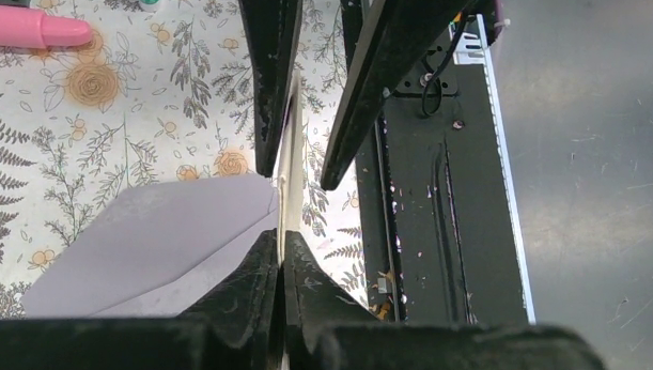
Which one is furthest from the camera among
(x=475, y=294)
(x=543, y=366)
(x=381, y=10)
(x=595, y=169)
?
(x=595, y=169)

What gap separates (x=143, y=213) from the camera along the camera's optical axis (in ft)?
1.214

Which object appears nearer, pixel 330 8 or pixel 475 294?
pixel 475 294

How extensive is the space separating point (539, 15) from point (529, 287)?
0.988 ft

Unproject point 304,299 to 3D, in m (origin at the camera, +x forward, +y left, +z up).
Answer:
(0.088, 0.005, -0.022)

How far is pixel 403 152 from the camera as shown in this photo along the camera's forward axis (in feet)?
1.464

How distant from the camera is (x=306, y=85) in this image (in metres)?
0.438

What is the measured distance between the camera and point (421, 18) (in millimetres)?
105

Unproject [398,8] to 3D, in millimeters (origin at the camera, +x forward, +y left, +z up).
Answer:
(104, -16, 40)

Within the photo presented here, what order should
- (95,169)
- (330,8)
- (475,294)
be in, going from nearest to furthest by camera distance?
(95,169), (475,294), (330,8)

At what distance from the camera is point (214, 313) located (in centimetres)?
8.0

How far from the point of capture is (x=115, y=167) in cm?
37.4

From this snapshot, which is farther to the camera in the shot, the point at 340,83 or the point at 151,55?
the point at 340,83

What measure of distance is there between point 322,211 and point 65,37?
0.265m

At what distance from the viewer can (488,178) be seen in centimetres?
46.2

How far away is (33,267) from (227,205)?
15.9cm

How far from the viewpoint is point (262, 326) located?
74mm

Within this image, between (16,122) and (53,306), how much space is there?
0.510ft

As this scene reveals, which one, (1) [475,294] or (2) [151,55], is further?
(1) [475,294]

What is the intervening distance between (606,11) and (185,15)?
47.9cm

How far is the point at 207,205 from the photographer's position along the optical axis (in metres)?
0.386

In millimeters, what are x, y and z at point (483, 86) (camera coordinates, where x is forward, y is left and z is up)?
(485, -160, 102)

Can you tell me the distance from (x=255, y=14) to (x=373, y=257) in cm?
34.8
